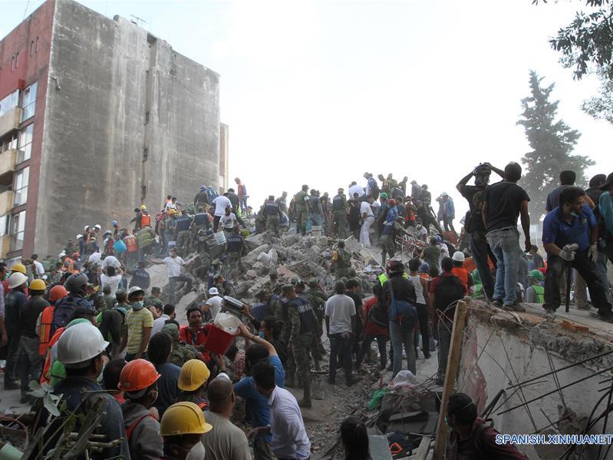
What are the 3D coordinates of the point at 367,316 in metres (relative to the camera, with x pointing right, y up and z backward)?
(1.13, -1.60, -8.57)

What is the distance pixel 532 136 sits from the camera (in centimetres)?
4071

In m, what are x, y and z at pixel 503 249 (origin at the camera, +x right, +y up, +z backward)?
(2.36, -0.23, -5.55)

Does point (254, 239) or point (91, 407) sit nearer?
point (91, 407)

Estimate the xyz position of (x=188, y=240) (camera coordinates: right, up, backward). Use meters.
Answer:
(-4.24, -0.39, -16.69)

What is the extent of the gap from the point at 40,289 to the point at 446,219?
1379 centimetres

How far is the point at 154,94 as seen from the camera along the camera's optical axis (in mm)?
33164

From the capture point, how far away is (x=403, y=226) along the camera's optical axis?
52.1 ft

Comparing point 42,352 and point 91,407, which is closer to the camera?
point 91,407

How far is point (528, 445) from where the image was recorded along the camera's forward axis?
411 centimetres

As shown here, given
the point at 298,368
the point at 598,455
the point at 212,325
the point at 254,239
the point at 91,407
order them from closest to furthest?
1. the point at 91,407
2. the point at 598,455
3. the point at 212,325
4. the point at 298,368
5. the point at 254,239

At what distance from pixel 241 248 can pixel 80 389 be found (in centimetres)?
1175

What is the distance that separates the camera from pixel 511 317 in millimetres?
4879

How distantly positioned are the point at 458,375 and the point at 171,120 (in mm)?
32255

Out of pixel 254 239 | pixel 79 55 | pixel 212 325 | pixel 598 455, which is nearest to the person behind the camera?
pixel 598 455

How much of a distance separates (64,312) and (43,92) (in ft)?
84.6

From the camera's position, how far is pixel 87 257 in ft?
65.0

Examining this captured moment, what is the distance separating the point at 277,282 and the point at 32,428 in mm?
9238

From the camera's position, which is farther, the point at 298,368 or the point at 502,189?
the point at 298,368

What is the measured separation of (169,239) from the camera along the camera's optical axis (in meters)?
18.1

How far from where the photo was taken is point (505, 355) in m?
4.79

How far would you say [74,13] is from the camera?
1131 inches

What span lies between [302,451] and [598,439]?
2208 millimetres
